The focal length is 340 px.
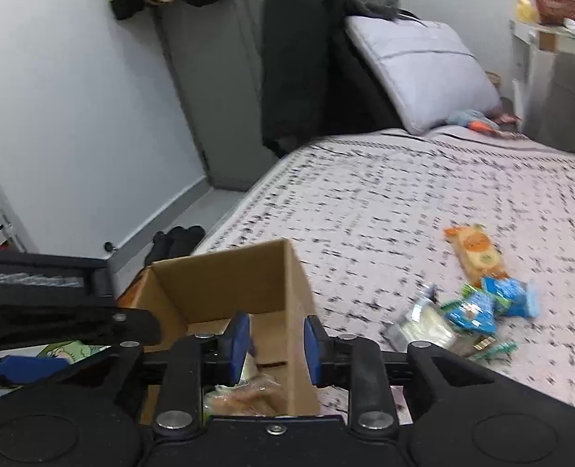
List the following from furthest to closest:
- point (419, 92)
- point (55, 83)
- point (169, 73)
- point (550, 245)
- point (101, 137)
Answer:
point (169, 73) > point (101, 137) > point (55, 83) > point (419, 92) > point (550, 245)

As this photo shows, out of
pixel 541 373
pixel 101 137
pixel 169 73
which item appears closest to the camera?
pixel 541 373

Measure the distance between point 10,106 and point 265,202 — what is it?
1.039 m

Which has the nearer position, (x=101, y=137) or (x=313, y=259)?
(x=313, y=259)

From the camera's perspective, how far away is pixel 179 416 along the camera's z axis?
5.6 cm

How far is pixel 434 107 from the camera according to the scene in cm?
58.8

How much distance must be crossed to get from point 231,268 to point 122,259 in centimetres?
117.3

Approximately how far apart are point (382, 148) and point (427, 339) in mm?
413

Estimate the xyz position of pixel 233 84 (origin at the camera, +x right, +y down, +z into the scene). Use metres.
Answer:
(-0.216, -0.611, 1.302)

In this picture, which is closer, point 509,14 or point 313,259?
point 313,259

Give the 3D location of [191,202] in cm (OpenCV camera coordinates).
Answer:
(-46.7, -15.5, 163.5)

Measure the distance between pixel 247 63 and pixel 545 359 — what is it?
1.306 meters

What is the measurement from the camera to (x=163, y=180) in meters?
1.492

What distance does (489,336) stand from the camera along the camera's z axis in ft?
0.767

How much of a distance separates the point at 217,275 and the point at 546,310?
334mm

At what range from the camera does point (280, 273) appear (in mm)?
332

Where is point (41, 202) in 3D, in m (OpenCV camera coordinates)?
(-0.890, -0.116, 1.009)

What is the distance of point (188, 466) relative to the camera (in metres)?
0.044

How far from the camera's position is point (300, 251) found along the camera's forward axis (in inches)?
17.23

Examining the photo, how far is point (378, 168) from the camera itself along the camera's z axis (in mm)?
549

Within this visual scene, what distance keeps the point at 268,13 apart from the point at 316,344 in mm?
733

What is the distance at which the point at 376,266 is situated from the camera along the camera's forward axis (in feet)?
1.262
